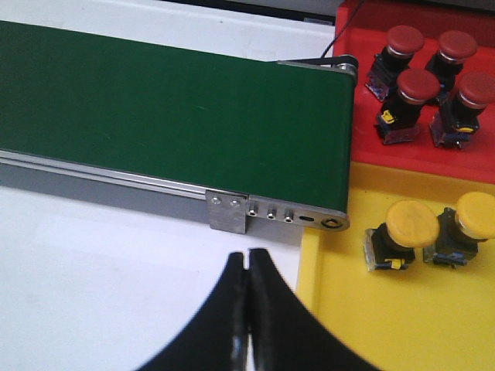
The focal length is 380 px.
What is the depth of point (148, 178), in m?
0.303
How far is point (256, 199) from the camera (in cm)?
29.4
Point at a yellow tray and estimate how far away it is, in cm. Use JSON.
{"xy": [423, 317], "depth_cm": 31.6}
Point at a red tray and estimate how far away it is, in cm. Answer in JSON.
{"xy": [363, 39], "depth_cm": 49.9}
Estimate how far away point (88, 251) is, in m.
0.341
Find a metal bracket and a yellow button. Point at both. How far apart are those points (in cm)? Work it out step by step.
Metal bracket: at (226, 206), depth: about 31.1 cm
Yellow button: at (413, 227), depth: about 27.5 cm
Difference in the image plane: about 13.7 cm
Depth difference = 31.1 - 27.5 = 3.6 cm
Total distance = sqrt(difference in the image plane^2 + depth difference^2) = sqrt(13.7^2 + 3.6^2) = 14.2 cm
